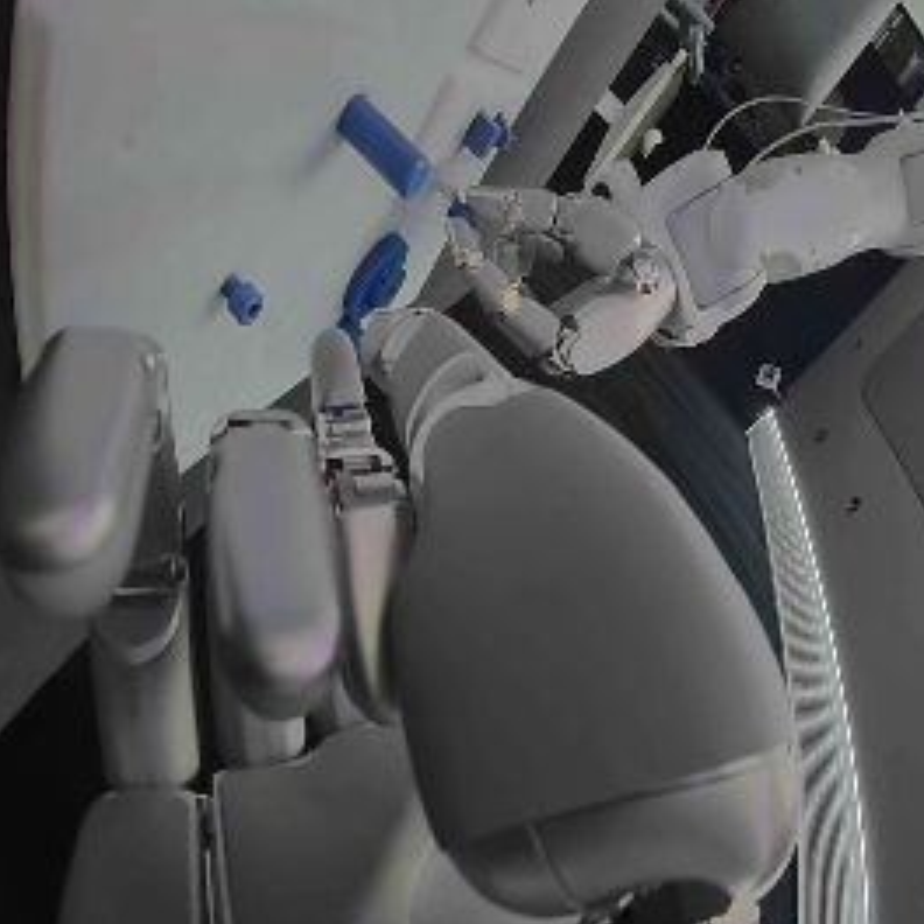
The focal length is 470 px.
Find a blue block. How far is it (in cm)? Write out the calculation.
Position in the image: (362, 124)
Edge pixels: (346, 110), (423, 186)
Apparent size = √((423 - 346)² + (186 - 110)²) = 108 px
Physical size ≈ 3.9 cm
Depth = focal length · physical size / apparent size = 470 · 3.9 / 108 = 17.0 cm
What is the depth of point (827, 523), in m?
1.611
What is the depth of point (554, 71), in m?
0.392
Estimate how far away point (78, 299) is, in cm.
10.5
